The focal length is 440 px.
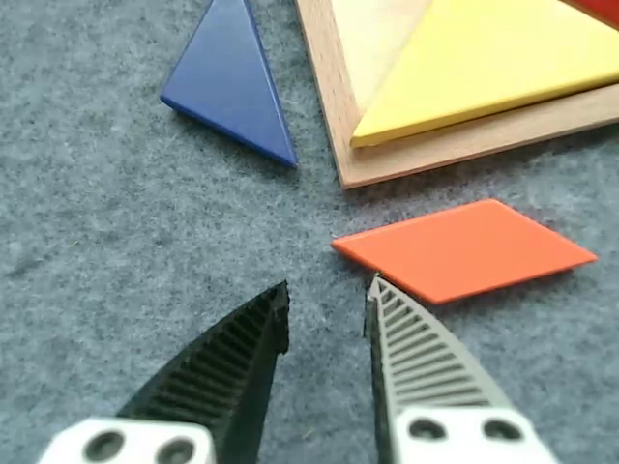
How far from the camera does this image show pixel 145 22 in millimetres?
142

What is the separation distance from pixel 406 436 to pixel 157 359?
3.53 inches

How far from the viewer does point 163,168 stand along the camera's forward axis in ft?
0.453

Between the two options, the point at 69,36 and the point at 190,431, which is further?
the point at 69,36

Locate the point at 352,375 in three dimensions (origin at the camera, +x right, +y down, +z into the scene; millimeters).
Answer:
(13, 43, 131)

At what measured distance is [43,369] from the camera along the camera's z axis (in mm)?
135

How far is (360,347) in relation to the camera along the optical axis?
0.132m

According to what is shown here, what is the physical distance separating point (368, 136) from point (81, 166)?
91 millimetres

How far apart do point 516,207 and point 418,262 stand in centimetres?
3.7

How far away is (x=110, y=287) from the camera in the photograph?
0.446 feet

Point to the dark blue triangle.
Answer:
[232, 87]

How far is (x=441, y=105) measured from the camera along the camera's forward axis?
0.125 meters

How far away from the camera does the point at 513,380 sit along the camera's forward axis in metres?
0.129

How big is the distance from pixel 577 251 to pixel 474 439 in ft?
0.255

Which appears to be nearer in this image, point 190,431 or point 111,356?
point 190,431

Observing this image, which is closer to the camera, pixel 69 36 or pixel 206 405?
pixel 206 405

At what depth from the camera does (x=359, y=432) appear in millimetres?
130

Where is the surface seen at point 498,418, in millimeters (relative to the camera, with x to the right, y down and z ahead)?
(31, 31, 72)
